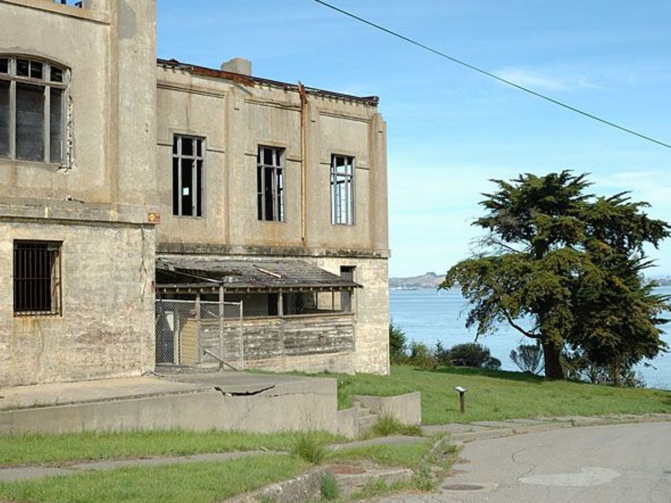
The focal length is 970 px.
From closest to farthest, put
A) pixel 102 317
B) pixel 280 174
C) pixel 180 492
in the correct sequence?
1. pixel 180 492
2. pixel 102 317
3. pixel 280 174

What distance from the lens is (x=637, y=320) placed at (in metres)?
44.1

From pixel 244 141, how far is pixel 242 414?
13228mm

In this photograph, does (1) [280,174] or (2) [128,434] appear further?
(1) [280,174]

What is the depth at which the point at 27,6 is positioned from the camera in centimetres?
1961

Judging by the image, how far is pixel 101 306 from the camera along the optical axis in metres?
20.3

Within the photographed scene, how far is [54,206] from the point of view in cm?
1951

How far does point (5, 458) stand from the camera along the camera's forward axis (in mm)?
12704

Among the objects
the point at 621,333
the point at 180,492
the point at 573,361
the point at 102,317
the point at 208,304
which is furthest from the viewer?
the point at 573,361

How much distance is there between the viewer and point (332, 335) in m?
30.3

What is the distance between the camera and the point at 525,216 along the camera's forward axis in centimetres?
4806

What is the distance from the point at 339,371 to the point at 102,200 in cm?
1231

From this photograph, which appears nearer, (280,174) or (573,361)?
(280,174)

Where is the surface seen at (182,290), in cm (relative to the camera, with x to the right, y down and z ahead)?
(-411, 106, 2611)

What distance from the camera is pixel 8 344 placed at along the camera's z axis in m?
18.8

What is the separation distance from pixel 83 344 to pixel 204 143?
10642 millimetres

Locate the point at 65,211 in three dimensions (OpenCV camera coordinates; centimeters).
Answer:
(-549, -81, 1967)

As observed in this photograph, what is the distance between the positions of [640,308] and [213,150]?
78.4 ft

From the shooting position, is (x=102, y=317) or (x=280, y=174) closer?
(x=102, y=317)

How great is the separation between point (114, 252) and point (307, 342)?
9893 mm

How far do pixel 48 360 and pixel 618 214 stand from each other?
3288cm

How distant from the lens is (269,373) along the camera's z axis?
22932 millimetres

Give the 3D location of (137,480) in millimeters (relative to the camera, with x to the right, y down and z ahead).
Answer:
(-2244, 2605, 11008)
